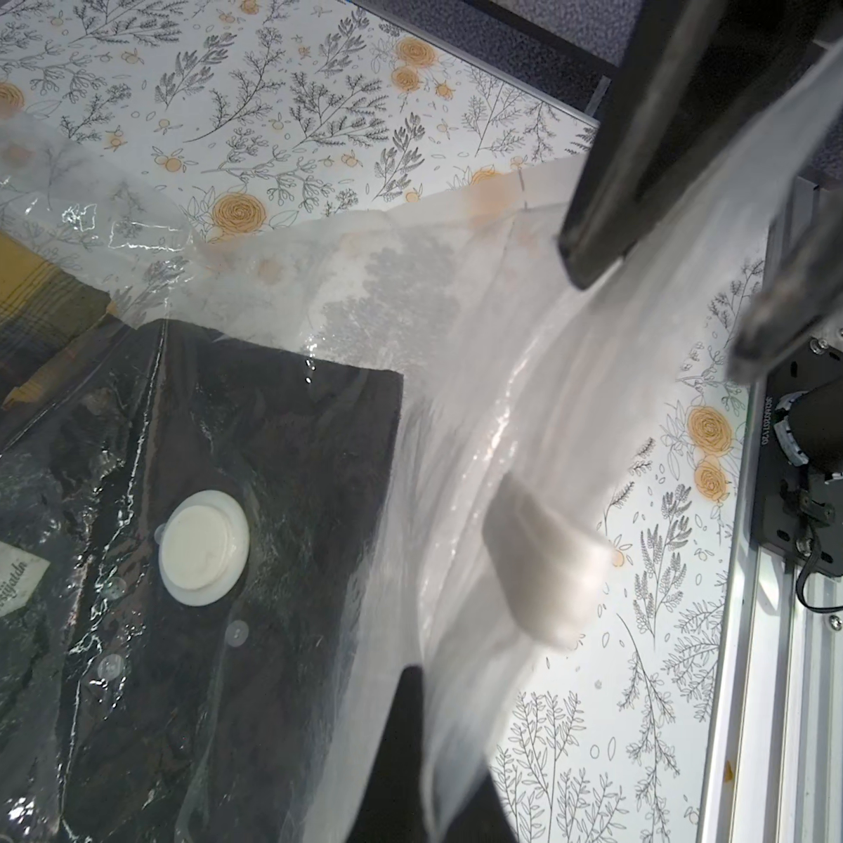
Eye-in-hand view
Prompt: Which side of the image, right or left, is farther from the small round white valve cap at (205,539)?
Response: right

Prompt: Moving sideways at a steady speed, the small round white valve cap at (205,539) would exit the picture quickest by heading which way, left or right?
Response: left

